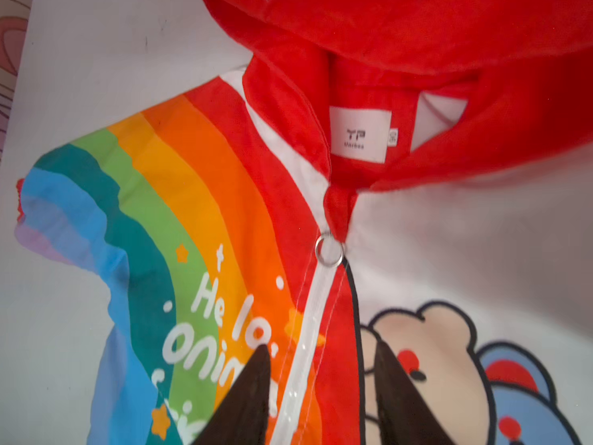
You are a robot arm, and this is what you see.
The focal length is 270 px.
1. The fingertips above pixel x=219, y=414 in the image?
Yes.
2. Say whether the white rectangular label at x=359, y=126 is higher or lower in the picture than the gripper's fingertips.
Higher.
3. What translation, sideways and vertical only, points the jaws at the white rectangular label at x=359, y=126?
Right by 20 mm, up by 50 mm.
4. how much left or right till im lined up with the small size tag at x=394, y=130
Right by 41 mm.
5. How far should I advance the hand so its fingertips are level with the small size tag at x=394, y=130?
115 mm.
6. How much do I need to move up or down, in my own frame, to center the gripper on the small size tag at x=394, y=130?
Up by 50 mm.
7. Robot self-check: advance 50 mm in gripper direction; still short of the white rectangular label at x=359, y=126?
Yes.
